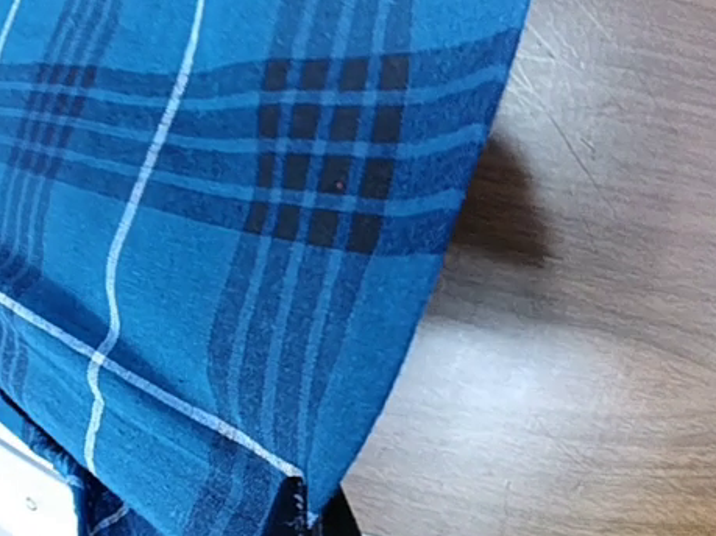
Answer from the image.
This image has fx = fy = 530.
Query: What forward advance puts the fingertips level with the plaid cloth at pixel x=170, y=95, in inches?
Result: 4.2 in.
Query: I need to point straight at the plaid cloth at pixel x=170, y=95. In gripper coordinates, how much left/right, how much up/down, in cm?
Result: 4.5 cm to the left, 5.8 cm up.
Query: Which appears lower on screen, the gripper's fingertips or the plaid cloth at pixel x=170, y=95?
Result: The gripper's fingertips.
